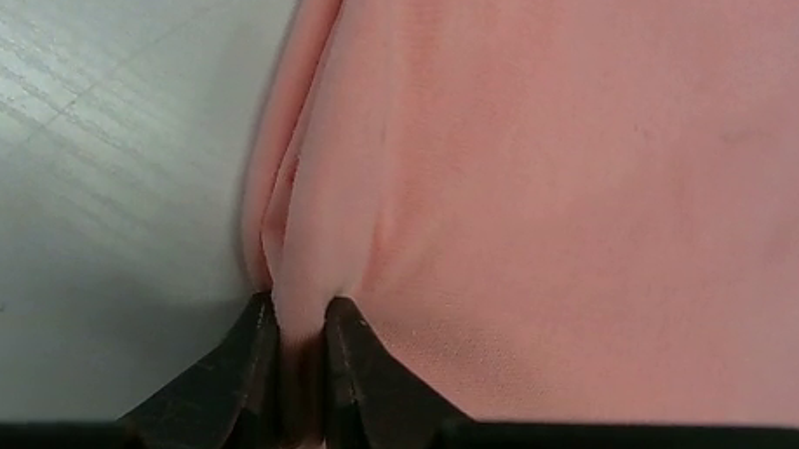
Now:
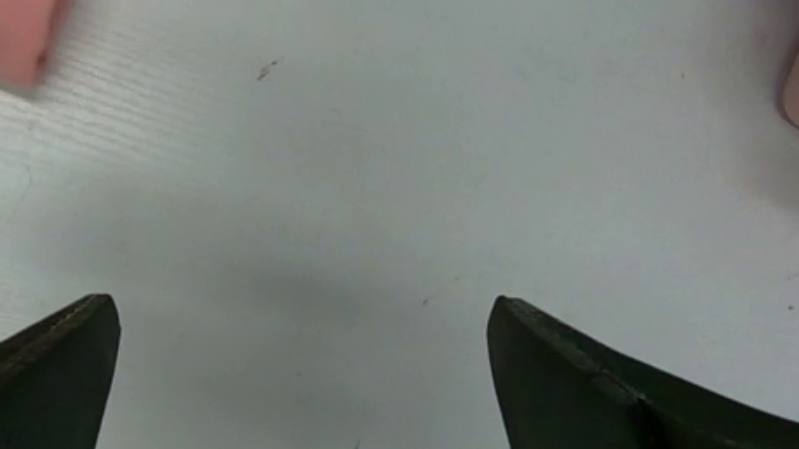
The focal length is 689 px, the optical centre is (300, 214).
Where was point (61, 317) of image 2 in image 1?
on the gripper
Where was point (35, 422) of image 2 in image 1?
on the gripper
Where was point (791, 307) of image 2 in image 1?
out of view
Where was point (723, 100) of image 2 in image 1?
out of view
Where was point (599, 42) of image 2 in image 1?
out of view
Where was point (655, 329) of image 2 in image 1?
out of view
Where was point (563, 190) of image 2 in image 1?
out of view
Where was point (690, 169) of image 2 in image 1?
out of view
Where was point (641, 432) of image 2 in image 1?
on the gripper
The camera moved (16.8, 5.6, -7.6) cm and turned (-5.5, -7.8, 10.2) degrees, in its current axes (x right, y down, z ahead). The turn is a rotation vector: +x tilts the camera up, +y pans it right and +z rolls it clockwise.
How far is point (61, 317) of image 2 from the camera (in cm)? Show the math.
In image 1: it moves with the camera, so can't triangulate
Estimated depth: about 12.8 cm
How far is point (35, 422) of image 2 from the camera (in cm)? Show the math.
In image 1: it moves with the camera, so can't triangulate
Estimated depth: about 10.7 cm
